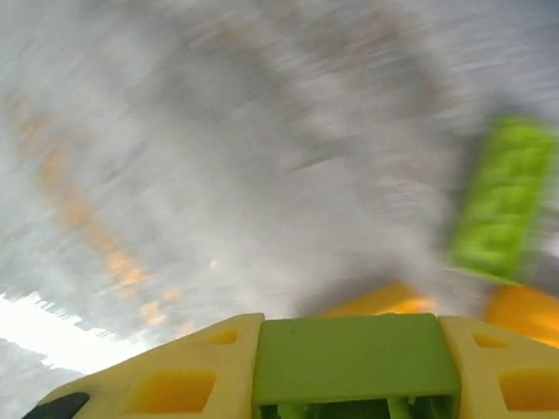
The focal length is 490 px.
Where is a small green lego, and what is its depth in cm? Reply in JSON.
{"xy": [513, 176], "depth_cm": 19.8}
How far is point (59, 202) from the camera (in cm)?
15.8
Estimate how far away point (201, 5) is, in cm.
16.5
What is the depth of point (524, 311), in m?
0.189
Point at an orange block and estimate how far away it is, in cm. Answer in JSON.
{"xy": [533, 314], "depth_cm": 18.6}
